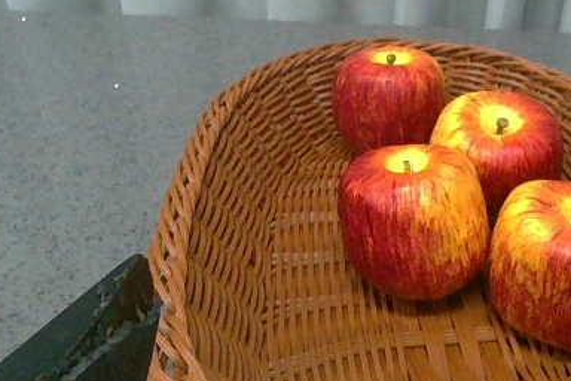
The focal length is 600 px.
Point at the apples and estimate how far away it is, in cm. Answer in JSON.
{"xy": [411, 218], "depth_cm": 24.8}
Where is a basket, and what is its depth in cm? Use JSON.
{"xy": [182, 218], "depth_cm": 24.3}
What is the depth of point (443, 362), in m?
0.251
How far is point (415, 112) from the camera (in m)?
0.343
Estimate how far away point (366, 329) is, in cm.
26.6
